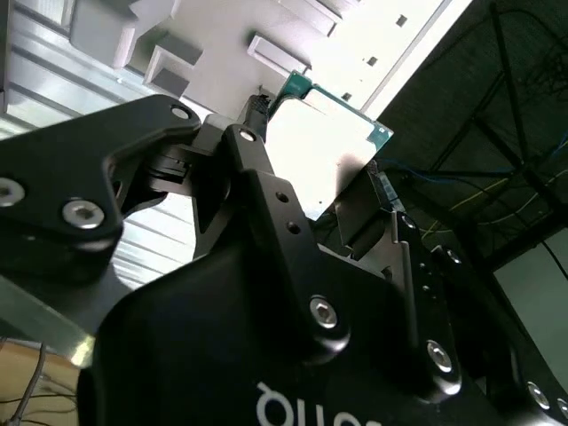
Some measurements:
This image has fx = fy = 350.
Q1. how far away is the spot at pixel 104,232 from the camera in this shot
Reply in plain English.
A1. Maybe 6.3 cm.

Q2. What is the distance between the spot at pixel 451,207 and the spot at pixel 343,185, measured point to point? Reply in plain English.
A2. Just about 145.5 cm.

Q3. What's the distance from my viewpoint to the spot at pixel 534,210? Reply in plain English.
A3. I'd say 145.9 cm.

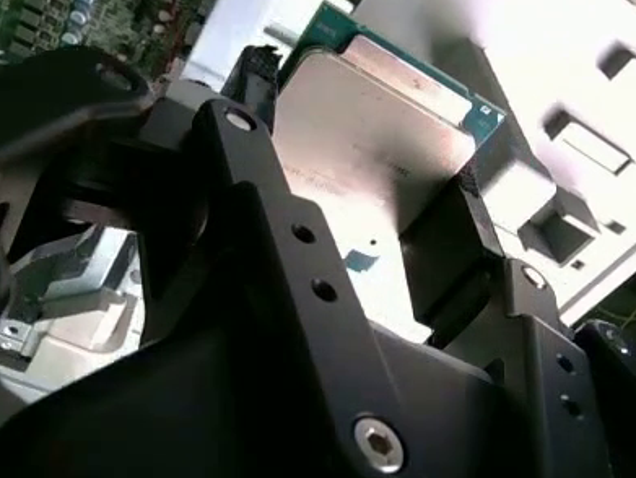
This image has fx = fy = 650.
Q4. how far away is the spot at pixel 355,251 from the camera in this shot
Reply in plain English.
A4. Maybe 16.3 cm.

Q5. What is the distance between the spot at pixel 168,41 and the spot at pixel 422,163, measured point to point? Reply in plain English.
A5. Just about 25.2 cm.

Q6. What's the distance from my viewpoint to the spot at pixel 422,163? Reply in plain English.
A6. I'd say 14.7 cm.

